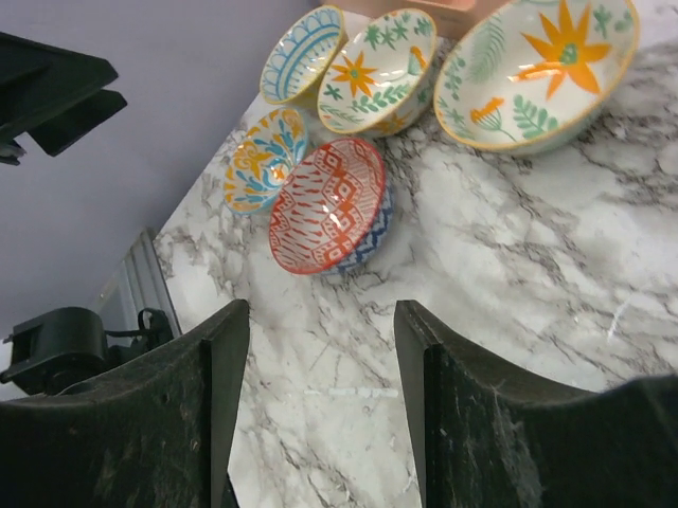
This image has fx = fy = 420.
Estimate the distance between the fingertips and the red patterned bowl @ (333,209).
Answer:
24 cm
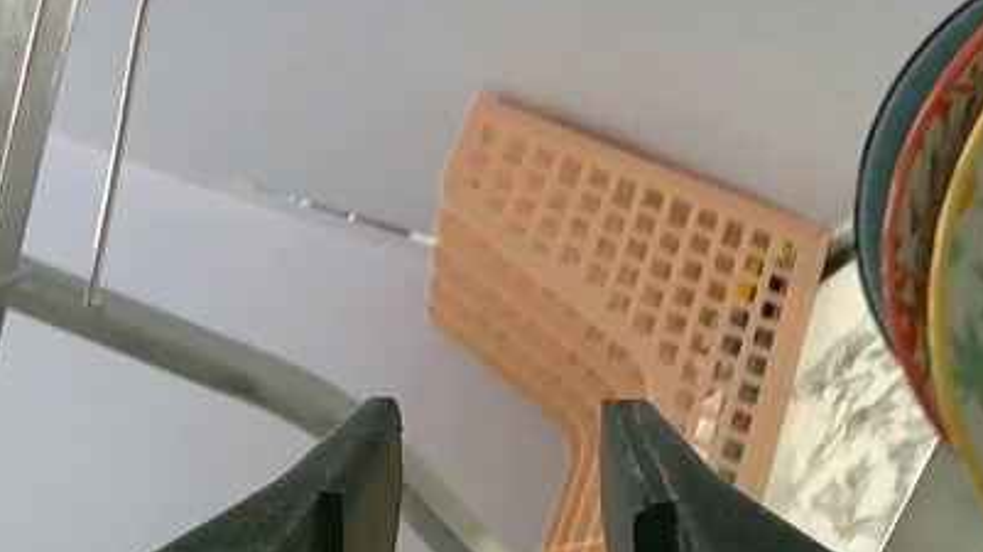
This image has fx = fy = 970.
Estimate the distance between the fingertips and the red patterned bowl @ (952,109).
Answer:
10 cm
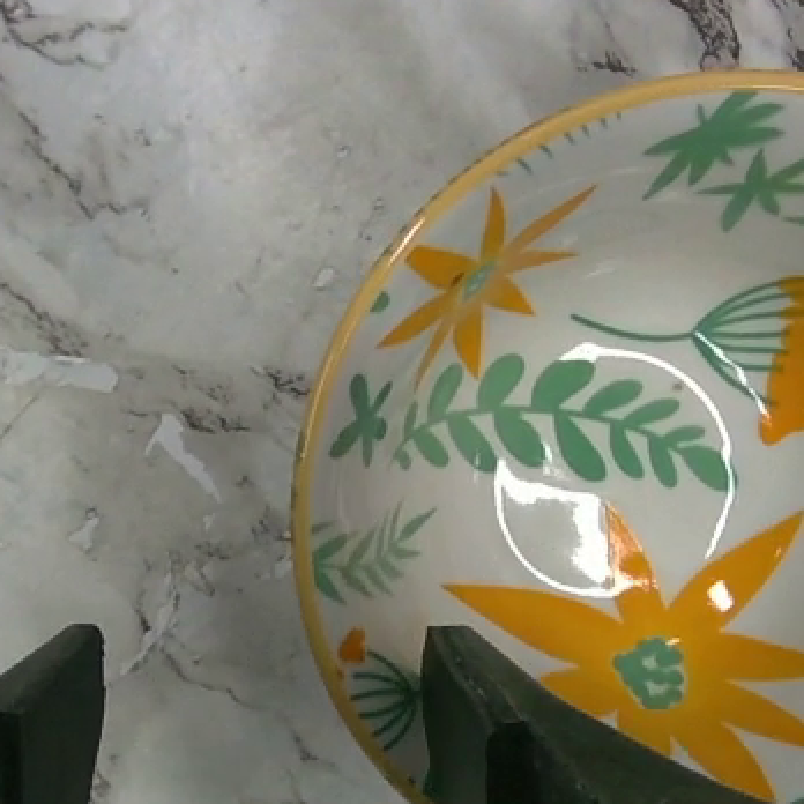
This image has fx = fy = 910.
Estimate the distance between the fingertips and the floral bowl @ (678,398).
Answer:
9 cm
